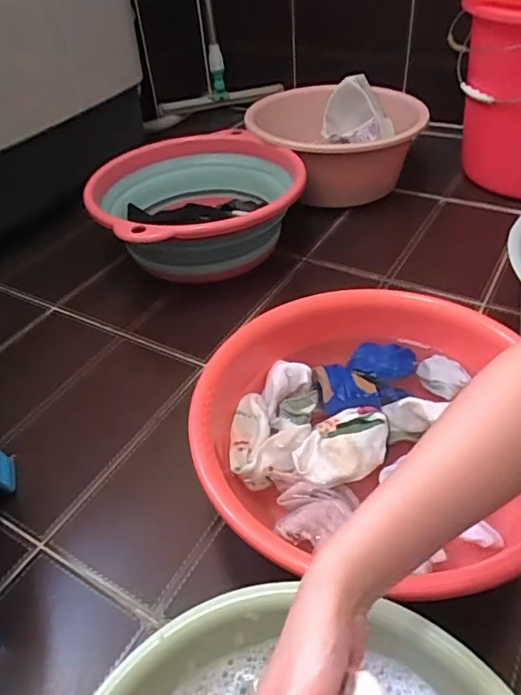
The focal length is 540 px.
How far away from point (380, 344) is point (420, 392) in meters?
0.075

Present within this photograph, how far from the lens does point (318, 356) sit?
2.156 feet

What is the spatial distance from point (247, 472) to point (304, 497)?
0.061 metres

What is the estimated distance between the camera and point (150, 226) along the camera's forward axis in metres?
0.752

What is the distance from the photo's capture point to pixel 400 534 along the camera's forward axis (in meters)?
0.304

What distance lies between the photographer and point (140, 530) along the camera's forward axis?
1.990 ft

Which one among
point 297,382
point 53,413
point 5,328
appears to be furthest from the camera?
point 5,328

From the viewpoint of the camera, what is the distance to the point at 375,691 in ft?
0.851

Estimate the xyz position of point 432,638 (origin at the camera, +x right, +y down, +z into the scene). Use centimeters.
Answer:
(11.5, 19.4, 35.7)

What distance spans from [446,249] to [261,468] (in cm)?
60.0

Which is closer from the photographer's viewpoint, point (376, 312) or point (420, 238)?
point (376, 312)

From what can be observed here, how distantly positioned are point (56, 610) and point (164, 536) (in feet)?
0.732

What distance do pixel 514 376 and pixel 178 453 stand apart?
1.406 ft

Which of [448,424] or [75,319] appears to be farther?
[75,319]

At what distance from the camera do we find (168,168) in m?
1.017

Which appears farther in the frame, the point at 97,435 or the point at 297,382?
the point at 97,435

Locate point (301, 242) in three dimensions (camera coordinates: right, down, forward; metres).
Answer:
(0.078, -0.199, 1.018)

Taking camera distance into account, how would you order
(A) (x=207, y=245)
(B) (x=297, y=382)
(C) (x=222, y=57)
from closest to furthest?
(B) (x=297, y=382), (A) (x=207, y=245), (C) (x=222, y=57)

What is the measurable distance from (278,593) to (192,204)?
2.645ft

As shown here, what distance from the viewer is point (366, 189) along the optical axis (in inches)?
40.16

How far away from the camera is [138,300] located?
2.877ft

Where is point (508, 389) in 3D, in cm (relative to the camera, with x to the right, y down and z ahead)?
(15.2, 2.6, 32.7)

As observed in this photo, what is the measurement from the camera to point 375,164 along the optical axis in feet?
3.235
